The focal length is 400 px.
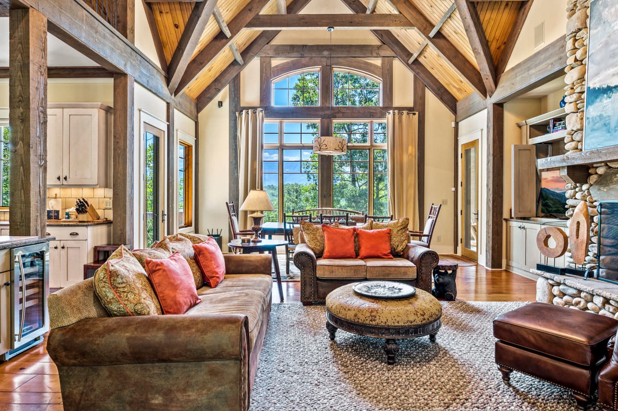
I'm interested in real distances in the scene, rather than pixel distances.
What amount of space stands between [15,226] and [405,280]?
3531 mm

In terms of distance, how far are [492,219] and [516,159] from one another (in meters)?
0.98

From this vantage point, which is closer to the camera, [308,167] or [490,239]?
[490,239]

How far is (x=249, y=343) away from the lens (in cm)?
218

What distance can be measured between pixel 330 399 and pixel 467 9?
494 cm

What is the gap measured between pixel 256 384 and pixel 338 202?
6.42m

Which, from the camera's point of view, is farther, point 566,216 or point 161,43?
point 161,43

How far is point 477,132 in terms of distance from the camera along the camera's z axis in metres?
7.08

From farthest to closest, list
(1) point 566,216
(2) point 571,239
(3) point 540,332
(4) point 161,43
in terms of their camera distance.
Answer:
(4) point 161,43, (1) point 566,216, (2) point 571,239, (3) point 540,332

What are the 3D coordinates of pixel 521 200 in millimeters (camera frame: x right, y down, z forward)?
(3194, -86, 5999)

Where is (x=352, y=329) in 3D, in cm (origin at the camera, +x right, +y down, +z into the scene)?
(31, 90, 295)

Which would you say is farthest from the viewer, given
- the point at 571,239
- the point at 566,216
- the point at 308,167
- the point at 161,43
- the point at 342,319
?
the point at 308,167

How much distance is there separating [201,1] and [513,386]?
5327 millimetres

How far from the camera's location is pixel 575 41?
155 inches

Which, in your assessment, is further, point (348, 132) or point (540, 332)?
point (348, 132)

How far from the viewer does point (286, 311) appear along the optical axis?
4.15 metres

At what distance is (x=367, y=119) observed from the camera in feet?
28.4

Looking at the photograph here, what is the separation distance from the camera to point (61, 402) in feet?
7.89

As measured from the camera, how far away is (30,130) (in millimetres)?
3055

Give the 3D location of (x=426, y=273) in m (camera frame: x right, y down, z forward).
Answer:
(1.27, 0.73, 4.36)

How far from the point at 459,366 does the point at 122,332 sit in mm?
2173

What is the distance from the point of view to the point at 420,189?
8.56m

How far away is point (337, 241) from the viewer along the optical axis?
15.1ft
